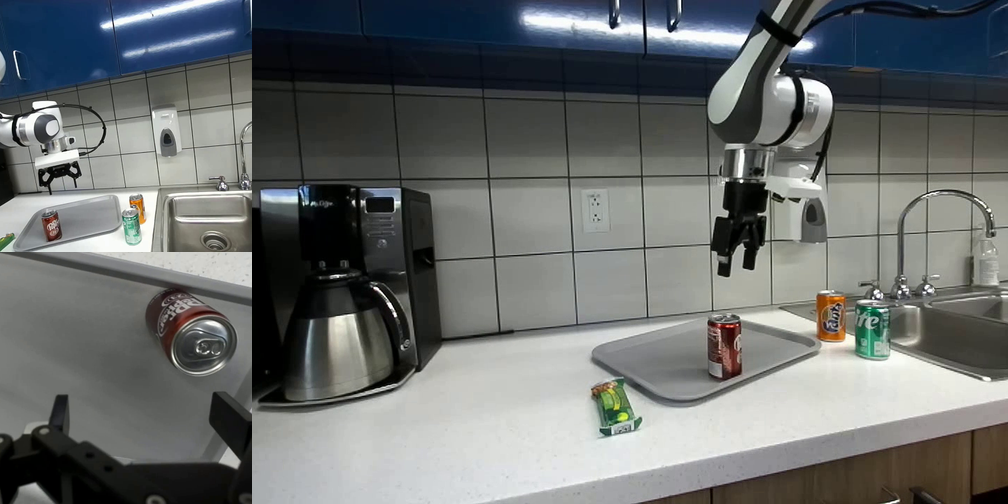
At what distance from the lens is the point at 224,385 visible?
1.230 feet

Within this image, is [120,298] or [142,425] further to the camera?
[142,425]

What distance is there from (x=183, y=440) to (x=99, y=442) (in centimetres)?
12.7

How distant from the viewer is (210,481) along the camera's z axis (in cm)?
9.1

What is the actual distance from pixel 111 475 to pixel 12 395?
12.06 inches

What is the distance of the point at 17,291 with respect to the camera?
28.2 centimetres

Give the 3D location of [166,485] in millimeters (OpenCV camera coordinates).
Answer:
(13, 35, 88)

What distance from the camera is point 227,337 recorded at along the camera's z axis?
0.226m

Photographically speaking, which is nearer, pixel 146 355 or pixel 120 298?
pixel 120 298

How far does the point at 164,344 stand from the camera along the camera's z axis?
0.784ft

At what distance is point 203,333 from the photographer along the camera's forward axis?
22.1cm

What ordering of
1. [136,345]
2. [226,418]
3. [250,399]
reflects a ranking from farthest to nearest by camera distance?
[250,399] > [136,345] > [226,418]

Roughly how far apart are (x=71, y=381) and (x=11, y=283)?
0.140 m

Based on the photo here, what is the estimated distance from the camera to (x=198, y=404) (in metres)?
0.386

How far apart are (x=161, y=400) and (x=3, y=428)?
0.770 ft

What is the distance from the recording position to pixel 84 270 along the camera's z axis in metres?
0.280

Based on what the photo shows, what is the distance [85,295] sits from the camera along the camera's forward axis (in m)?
0.293

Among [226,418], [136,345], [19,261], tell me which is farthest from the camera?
[136,345]

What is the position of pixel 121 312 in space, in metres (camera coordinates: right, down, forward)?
(-0.006, -0.077, 0.308)

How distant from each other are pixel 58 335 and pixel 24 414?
0.436ft

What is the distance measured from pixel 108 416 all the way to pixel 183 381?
113mm

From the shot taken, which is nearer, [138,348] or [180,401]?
[138,348]

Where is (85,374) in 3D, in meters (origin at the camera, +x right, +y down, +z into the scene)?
(-0.054, -0.004, 0.343)
